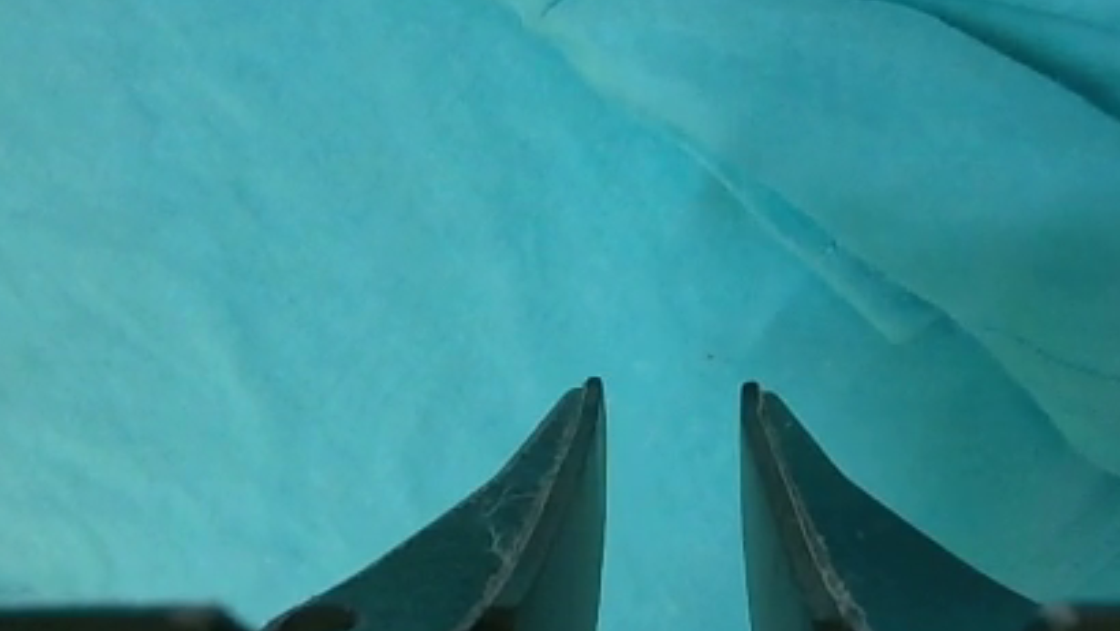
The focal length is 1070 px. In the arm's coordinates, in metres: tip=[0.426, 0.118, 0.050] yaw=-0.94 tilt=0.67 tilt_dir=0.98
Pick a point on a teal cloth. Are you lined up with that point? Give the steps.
Teal cloth: at (995, 34)
Spot straight below the gripper: (726, 343)
Offset right in the picture ≈ 0.041 m
Offset up in the picture ≈ 0.052 m
Picture right, in the arm's axes = (cos(yaw), sin(yaw)) = (cos(-0.94), sin(-0.94)) = (0.590, -0.808)
Picture up, in the arm's axes = (-sin(yaw), cos(yaw)) = (0.808, 0.590)
Move = offset right × picture right + offset up × picture up = 0.041 × (0.590, -0.808) + 0.052 × (0.808, 0.590) = (0.066, -0.002) m
Goal = tip + move = (0.426, 0.118) + (0.066, -0.002) = (0.492, 0.116) m
Distance to move = √(0.066² + (-0.002)²) = 0.066 m
Lined up (within 0.02 m)? 0.066 ≥ 0.02, so no
